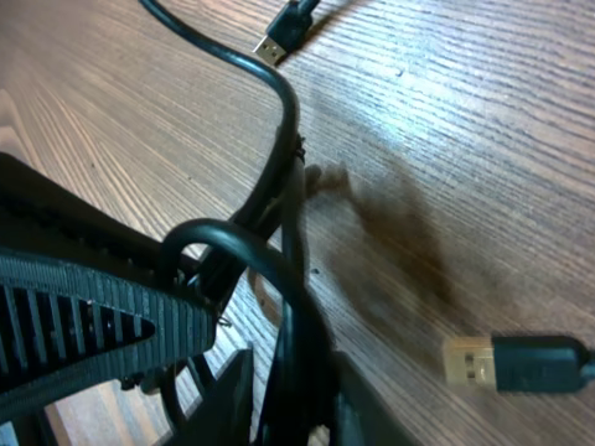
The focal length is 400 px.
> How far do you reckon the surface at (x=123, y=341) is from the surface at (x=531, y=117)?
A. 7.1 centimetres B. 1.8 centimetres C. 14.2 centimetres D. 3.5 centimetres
C.
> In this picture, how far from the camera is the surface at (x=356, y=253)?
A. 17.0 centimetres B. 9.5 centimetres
A.
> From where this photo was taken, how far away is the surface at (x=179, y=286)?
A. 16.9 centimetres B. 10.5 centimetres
B.
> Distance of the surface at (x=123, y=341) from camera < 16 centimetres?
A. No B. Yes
B.
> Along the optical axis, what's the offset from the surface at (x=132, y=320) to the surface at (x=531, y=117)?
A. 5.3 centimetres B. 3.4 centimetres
B.
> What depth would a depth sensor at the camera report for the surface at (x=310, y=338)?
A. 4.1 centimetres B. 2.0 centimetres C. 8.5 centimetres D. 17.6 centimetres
C.
